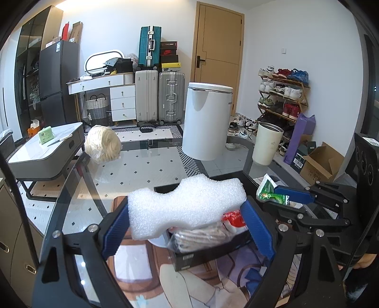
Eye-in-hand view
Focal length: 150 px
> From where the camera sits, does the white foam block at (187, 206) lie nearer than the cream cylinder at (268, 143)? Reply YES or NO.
YES
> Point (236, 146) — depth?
From the viewpoint of this photo, point (236, 146) is 0.552m away.
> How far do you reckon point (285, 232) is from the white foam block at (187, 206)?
Point (285, 232) and the white foam block at (187, 206) sit about 0.069m from each other.
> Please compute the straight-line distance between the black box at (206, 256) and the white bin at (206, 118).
Between the black box at (206, 256) and the white bin at (206, 118), the distance is 0.326m.
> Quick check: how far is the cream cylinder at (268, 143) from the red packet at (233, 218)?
The cream cylinder at (268, 143) and the red packet at (233, 218) sit about 0.274m from each other.
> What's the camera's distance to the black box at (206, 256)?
The distance from the camera to the black box at (206, 256) is 0.155m.
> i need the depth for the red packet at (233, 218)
The distance from the camera to the red packet at (233, 218) comes out to 0.209m.
